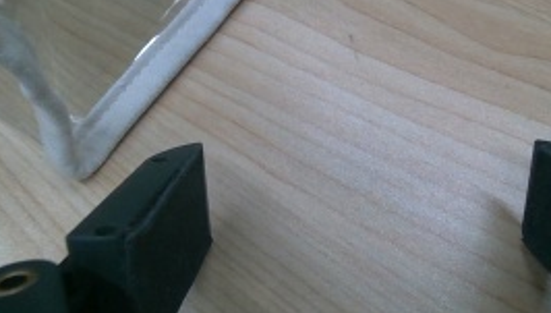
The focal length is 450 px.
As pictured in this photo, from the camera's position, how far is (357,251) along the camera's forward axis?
4.18 inches

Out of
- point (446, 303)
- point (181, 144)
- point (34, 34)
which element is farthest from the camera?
point (34, 34)

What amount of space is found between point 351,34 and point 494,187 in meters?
0.061

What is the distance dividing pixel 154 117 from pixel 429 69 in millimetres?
79

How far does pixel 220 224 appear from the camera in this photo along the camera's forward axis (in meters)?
0.113

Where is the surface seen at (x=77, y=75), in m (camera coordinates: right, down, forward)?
(-0.056, -0.024, 0.136)

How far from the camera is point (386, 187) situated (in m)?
0.112

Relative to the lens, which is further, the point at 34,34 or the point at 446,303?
the point at 34,34

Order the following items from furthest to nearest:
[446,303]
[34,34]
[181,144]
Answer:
[34,34], [181,144], [446,303]

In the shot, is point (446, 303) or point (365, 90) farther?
point (365, 90)

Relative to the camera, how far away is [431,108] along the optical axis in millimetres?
120

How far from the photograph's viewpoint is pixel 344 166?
116 mm

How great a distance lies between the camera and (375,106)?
122 millimetres

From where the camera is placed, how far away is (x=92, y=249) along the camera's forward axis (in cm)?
6.5

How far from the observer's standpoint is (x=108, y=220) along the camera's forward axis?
6.8 centimetres

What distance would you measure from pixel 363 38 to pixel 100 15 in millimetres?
82

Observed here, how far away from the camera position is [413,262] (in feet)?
0.340

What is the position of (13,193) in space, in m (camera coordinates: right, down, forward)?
(-0.066, 0.009, 0.122)

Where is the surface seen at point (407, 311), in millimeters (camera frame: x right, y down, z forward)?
(30, 35, 99)

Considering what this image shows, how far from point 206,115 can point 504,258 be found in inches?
3.34

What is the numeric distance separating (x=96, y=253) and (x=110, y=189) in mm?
57

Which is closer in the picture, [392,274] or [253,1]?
[392,274]

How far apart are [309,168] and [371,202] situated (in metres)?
0.018
